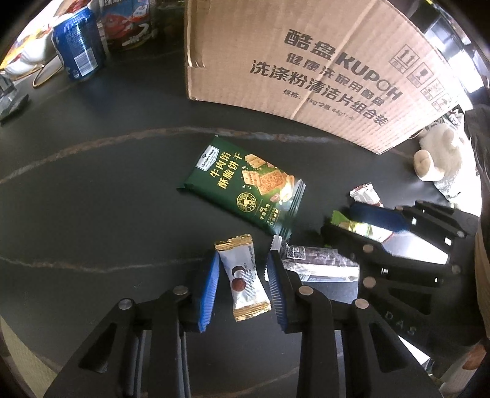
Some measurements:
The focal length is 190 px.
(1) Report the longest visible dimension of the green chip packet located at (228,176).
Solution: Physically, the green chip packet located at (228,176) is about 8 centimetres in length.
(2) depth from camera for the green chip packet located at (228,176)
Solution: The range from the camera to the green chip packet located at (228,176) is 13 centimetres.
